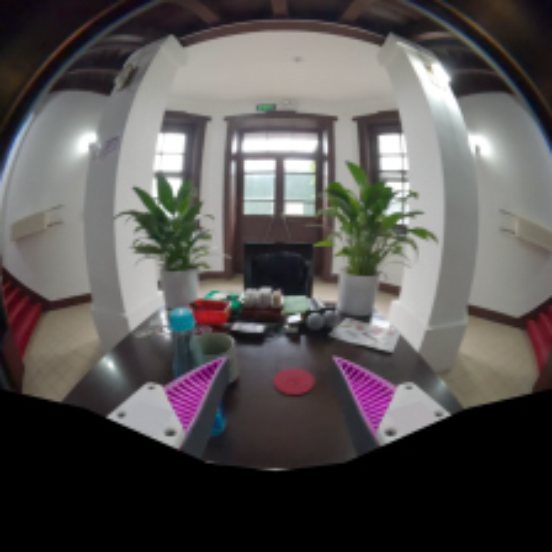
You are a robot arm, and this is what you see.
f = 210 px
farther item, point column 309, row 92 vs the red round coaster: Point column 309, row 92
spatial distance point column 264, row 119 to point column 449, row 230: 3.295 m
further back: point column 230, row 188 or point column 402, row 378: Point column 230, row 188
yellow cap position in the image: No yellow cap in view
